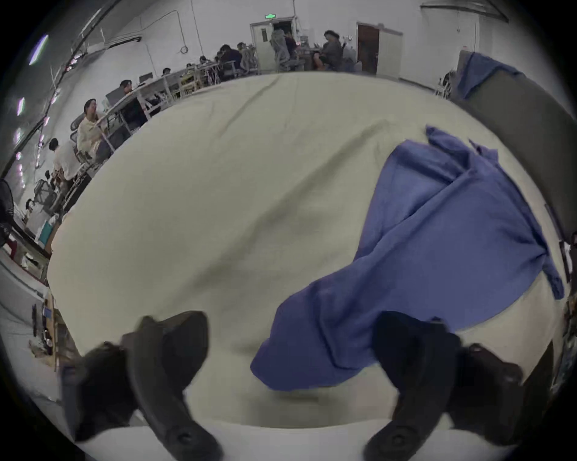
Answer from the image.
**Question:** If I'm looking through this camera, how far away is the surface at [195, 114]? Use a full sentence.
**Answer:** The camera sees the surface at [195, 114] at a depth of 43.8 cm.

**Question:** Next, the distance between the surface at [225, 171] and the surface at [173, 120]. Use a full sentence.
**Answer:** Measured in 3D, the distance from the surface at [225, 171] to the surface at [173, 120] is 53.3 cm.

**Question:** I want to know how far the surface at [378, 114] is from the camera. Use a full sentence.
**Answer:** The camera's distance to the surface at [378, 114] comes out to 31.6 cm.

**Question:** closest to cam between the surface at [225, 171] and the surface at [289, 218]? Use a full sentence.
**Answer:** Between the surface at [289, 218] and the surface at [225, 171], the nearer to the camera turns out to be the surface at [289, 218].

